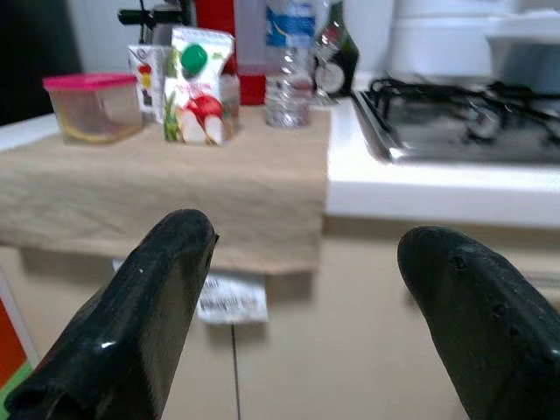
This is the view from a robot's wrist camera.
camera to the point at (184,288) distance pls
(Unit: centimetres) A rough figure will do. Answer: 8 cm
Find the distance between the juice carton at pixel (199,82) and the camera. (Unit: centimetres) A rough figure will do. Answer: 35 cm
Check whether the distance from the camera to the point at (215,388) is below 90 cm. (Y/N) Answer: Y
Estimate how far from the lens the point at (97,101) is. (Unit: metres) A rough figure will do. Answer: 0.36 m
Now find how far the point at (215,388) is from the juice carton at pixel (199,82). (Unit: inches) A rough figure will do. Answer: 15 in
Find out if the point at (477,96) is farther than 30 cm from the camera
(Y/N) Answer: Y
